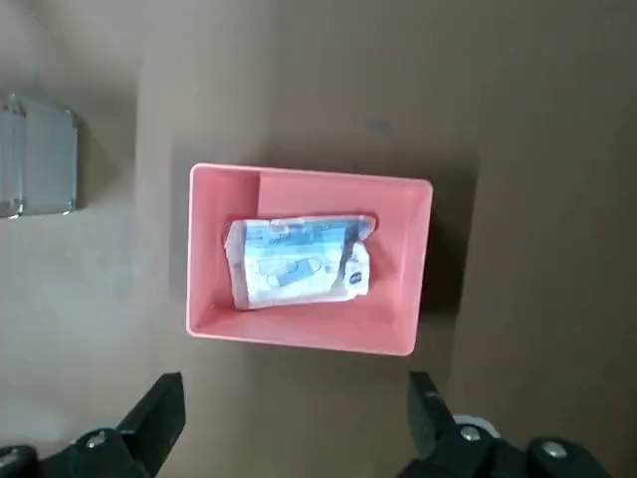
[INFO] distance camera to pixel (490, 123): 50 centimeters.
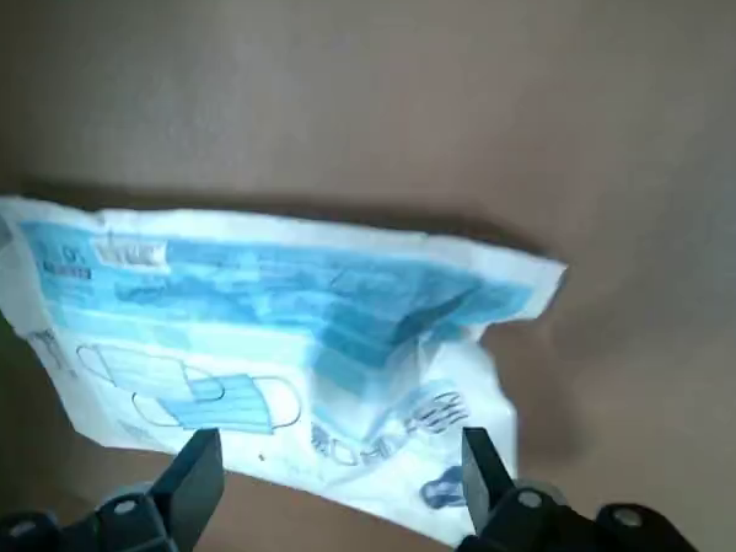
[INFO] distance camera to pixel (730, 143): 13 centimeters.
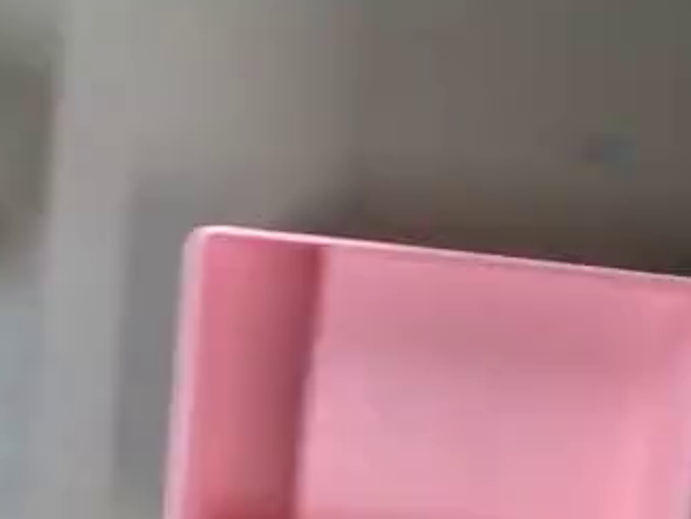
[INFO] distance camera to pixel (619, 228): 50 centimeters.
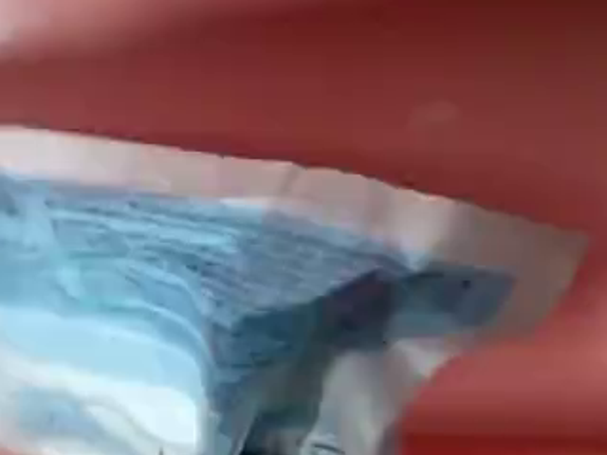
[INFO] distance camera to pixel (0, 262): 18 centimeters.
